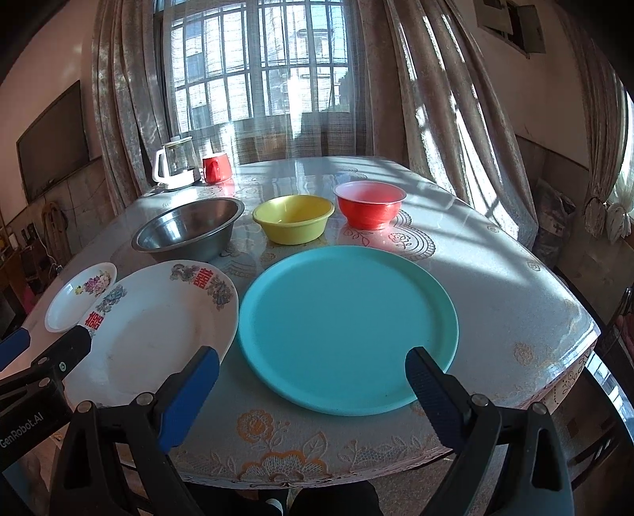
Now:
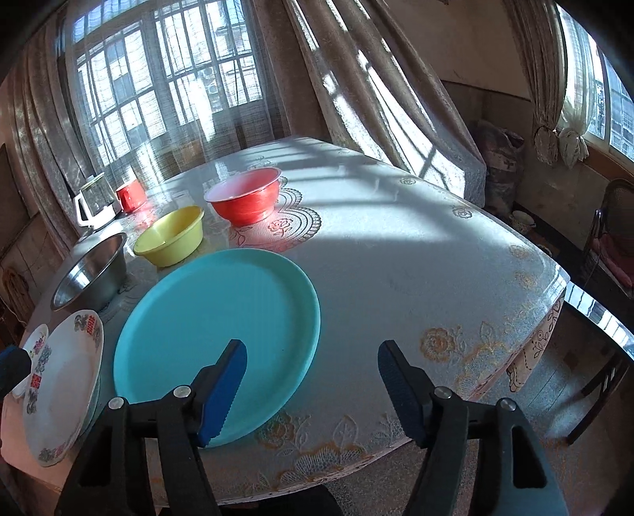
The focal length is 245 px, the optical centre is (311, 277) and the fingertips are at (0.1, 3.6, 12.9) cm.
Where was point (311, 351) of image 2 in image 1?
[453, 351]
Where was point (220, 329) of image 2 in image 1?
[360, 318]
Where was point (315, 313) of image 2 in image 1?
[455, 322]
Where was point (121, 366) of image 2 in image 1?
[246, 328]
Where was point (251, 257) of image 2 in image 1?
[386, 260]
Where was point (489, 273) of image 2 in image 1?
[551, 315]
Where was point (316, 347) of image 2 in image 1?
[456, 348]
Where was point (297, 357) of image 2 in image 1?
[440, 354]
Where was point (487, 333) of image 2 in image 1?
[550, 354]
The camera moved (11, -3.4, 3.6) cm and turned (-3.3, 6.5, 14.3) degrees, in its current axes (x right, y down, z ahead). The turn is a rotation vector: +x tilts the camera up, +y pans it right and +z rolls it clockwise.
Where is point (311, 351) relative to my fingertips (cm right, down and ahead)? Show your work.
Same point in image 1: (453, 351)
Lens distortion: too large to triangulate
Depth ~ 15.6 cm
Right of the camera ~ 0.0 cm
Down from the camera ~ 4.9 cm
From the fingertips = (right, down, depth) - fingertips = (0.0, 4.9, 15.6) - (0.1, 3.6, 12.9) = (-0.1, 1.3, 2.7) cm
Is that point where the fingertips would close? no
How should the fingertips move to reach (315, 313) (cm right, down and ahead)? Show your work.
Same point in image 1: (455, 322)
Lens distortion: too large to triangulate
Depth ~ 18.0 cm
Right of the camera = (x - centre x) * depth / focal length = (315 - 311) * 18.0 / 245 = 0.3 cm
Down from the camera = (y - centre y) * depth / focal length = (313 - 277) * 18.0 / 245 = 2.6 cm
From the fingertips = (right, down, depth) - fingertips = (0.3, 2.6, 18.0) - (0.1, 3.6, 12.9) = (0.2, -1.0, 5.1) cm
Is that point where the fingertips would close? no
